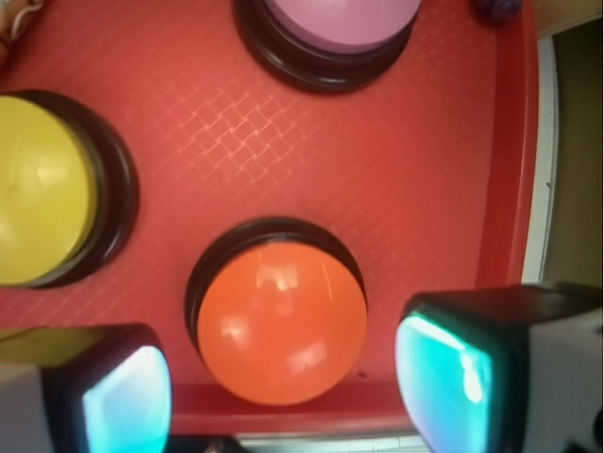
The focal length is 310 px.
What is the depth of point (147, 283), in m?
0.150
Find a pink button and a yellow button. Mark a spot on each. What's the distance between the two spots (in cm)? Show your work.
Pink button: pixel (334, 25), depth ≈ 12.3 cm
Yellow button: pixel (47, 174), depth ≈ 10.7 cm
Offset in the image plane ≈ 12.3 cm
Depth offset = 12.3 − 10.7 = 1.6 cm
Total distance = √(offset in the image plane² + depth offset²) = √(12.3² + 1.6²) = 12.4 cm
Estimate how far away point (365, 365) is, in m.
0.176
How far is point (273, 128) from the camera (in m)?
0.153
